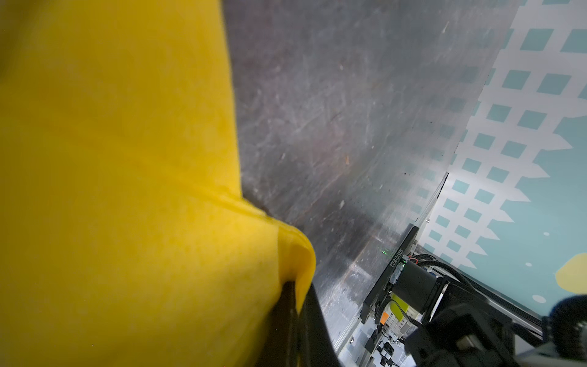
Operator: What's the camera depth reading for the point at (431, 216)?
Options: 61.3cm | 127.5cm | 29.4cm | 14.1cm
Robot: 61.3cm
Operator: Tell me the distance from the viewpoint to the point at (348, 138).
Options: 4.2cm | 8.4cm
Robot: 8.4cm
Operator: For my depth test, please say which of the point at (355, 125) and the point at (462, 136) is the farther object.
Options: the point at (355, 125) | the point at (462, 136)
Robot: the point at (462, 136)
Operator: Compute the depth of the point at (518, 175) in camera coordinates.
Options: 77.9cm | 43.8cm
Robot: 43.8cm
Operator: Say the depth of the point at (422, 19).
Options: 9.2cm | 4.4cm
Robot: 9.2cm
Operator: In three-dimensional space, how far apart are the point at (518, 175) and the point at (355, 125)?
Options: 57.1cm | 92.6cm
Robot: 57.1cm
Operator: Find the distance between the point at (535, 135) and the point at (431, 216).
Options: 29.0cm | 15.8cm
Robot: 29.0cm
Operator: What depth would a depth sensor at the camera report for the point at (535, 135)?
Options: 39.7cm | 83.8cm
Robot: 39.7cm
